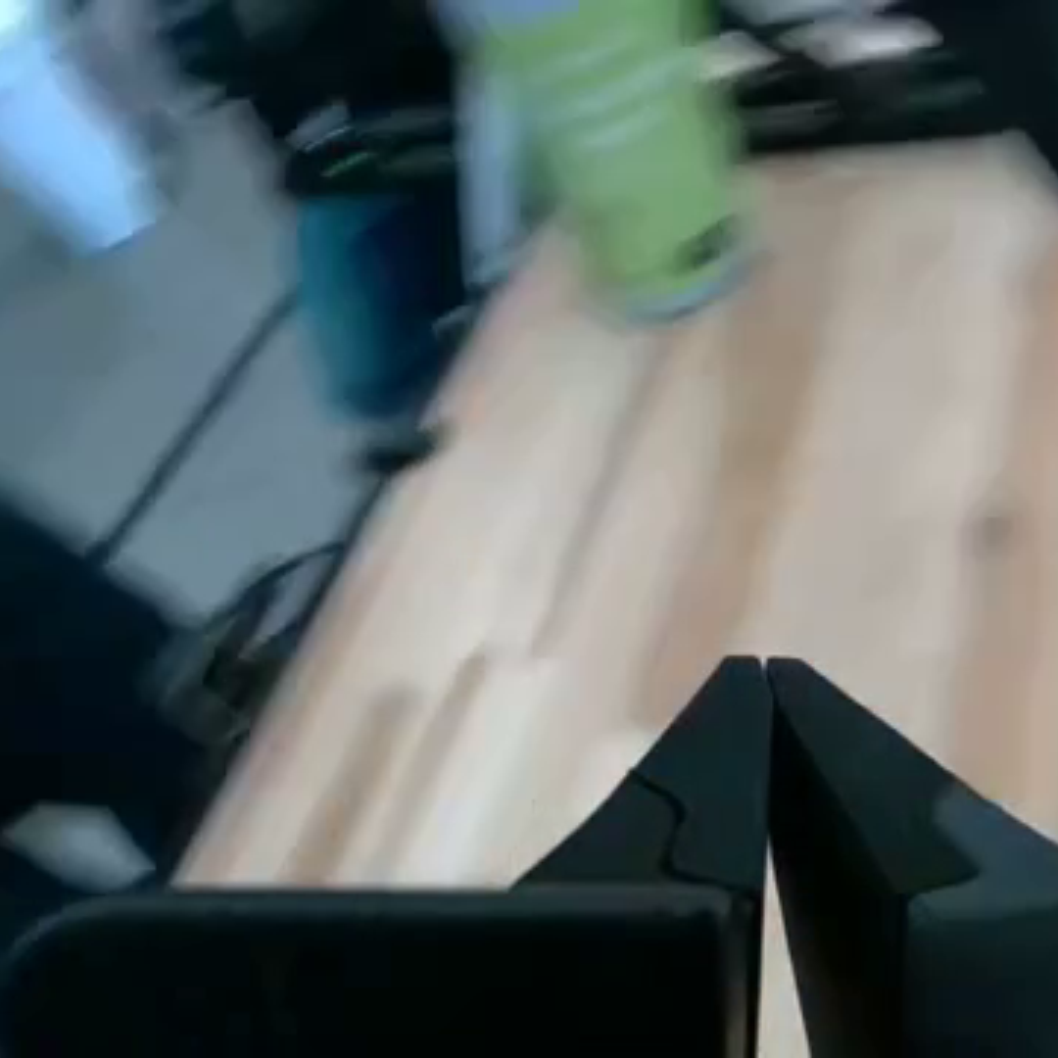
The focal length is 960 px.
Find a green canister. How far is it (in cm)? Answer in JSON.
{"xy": [630, 127], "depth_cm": 46.7}
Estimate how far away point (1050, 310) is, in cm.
47.6
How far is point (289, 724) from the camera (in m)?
0.467
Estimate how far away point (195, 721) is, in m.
0.440
